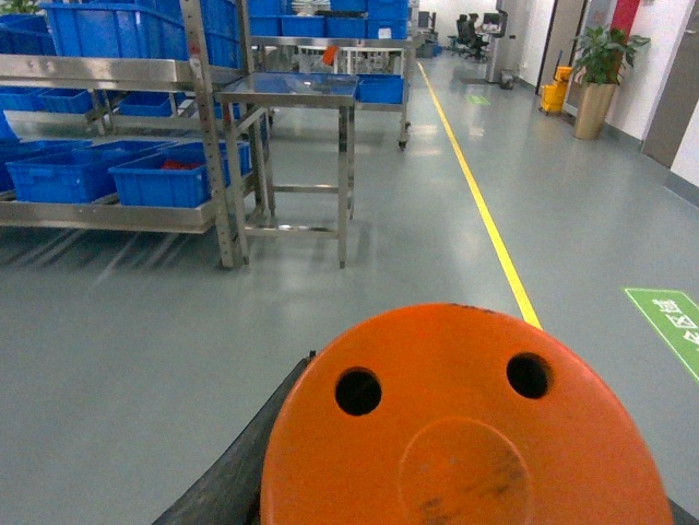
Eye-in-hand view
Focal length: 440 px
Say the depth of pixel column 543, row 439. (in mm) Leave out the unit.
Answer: 73
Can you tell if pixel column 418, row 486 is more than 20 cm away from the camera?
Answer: No.
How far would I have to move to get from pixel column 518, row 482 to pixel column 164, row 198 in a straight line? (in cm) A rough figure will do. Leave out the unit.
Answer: 193
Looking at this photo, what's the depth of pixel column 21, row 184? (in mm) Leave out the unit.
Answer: 1815
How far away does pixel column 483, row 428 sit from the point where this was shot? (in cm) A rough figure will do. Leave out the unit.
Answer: 7
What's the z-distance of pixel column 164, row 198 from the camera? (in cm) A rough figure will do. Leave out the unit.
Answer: 178
